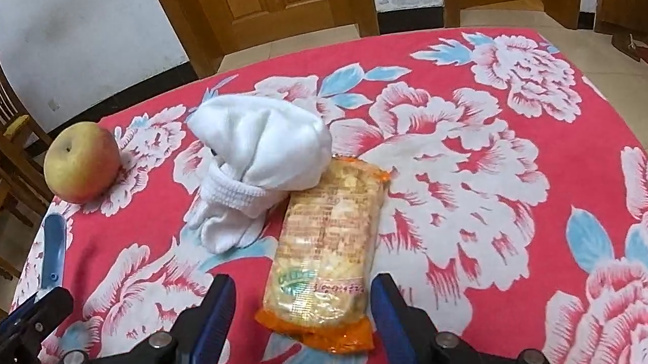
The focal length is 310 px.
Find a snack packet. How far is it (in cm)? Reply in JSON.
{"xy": [315, 296], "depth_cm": 11.5}
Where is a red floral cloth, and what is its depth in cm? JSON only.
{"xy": [530, 223], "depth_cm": 12.6}
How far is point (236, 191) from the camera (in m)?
0.133
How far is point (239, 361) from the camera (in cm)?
12.7
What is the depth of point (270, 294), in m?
0.122
